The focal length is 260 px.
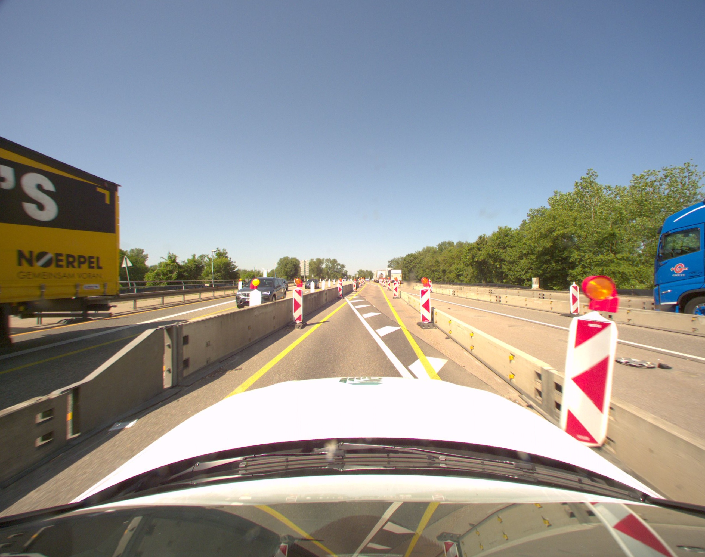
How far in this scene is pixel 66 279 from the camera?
18.9 ft

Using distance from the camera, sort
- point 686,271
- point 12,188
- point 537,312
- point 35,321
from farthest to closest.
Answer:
point 537,312 → point 686,271 → point 35,321 → point 12,188

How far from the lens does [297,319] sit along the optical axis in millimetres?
8476

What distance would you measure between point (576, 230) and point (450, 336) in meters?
30.5

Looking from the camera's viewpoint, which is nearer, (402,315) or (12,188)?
(12,188)

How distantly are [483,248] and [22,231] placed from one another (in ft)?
151

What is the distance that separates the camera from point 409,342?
629 cm

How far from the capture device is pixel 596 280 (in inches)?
984

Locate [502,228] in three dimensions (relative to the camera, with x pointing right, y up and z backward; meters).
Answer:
(21.74, 7.09, -39.46)

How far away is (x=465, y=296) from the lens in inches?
747

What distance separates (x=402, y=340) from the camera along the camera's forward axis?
6.53 metres

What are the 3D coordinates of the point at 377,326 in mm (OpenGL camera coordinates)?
(635, -1572, -8521)

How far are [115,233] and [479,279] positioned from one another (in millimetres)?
46911

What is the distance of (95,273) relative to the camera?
644cm

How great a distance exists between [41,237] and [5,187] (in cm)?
98

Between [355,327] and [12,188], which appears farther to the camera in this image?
[355,327]

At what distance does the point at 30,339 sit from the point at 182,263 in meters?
23.2

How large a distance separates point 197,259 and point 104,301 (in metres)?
21.8

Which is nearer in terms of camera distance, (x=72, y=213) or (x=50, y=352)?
(x=50, y=352)

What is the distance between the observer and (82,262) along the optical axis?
240 inches

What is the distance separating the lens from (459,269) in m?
52.1

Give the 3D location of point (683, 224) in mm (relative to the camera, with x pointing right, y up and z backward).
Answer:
(9645, 1532, -7790)

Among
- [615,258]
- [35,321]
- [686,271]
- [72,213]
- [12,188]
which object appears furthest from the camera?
[615,258]
